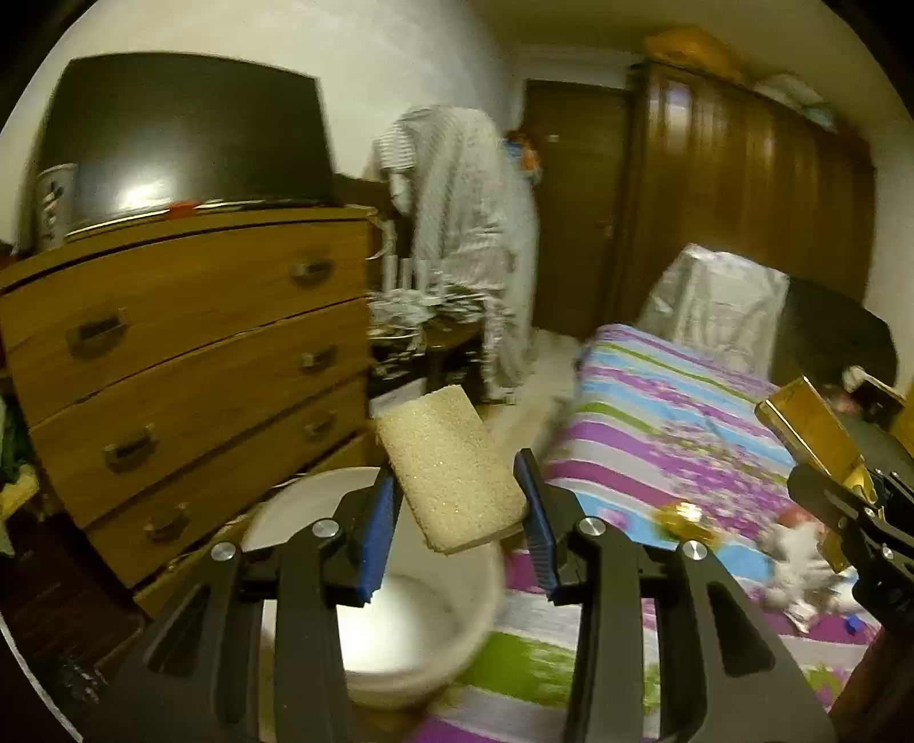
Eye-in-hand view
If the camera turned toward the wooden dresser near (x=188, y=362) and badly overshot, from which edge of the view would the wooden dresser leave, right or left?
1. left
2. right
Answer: 2. right
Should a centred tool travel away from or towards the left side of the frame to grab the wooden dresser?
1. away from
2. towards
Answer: 2. towards
